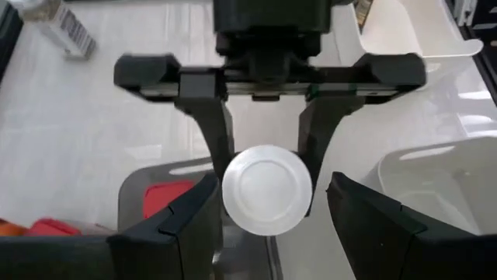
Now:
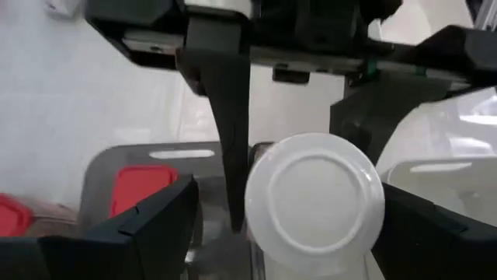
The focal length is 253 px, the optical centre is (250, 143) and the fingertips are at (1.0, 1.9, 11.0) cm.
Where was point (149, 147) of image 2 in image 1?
[168, 166]
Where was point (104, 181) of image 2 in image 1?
[134, 200]
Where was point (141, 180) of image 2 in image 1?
[165, 195]
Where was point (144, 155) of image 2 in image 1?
[164, 173]
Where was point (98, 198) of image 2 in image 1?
[131, 216]
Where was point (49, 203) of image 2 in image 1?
[90, 224]
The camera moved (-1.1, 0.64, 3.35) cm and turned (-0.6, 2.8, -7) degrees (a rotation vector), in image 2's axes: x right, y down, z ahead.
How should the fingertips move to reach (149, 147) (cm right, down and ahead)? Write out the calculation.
In image 1: (168, 166)
Lens distortion: small
With the camera's turn undone = (168, 166) rotated by (0.6, -2.8, 7) degrees = (152, 153)
Parallax in y = 153 - 147 = 6 px, too small to triangulate
Estimated depth ≈ 18.7 cm
Right of the camera = (x - centre x) · depth / focal length = (149 - 250) · 18.7 / 253 = -7.5 cm
Down from the camera = (y - centre y) · depth / focal length = (147 - 143) · 18.7 / 253 = 0.3 cm
Offset = (right, down, depth) - fingertips = (-7.5, 0.3, 18.7) - (1.0, 1.9, 11.0) = (-8.5, -1.6, 7.7) cm
Would the fingertips close on that exact spot? no
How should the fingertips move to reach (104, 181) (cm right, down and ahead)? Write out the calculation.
In image 1: (134, 200)
Lens distortion: small
With the camera's turn undone = (134, 200) rotated by (0.6, -2.8, 7) degrees = (113, 183)
Parallax in x = 113 - 104 = 9 px, too small to triangulate
Estimated depth ≈ 18.4 cm
Right of the camera ≈ -10.8 cm
Down from the camera ≈ 2.8 cm
Offset = (right, down, depth) - fingertips = (-10.8, 2.8, 18.4) - (1.0, 1.9, 11.0) = (-11.8, 0.9, 7.4) cm
Would the fingertips close on that exact spot? no
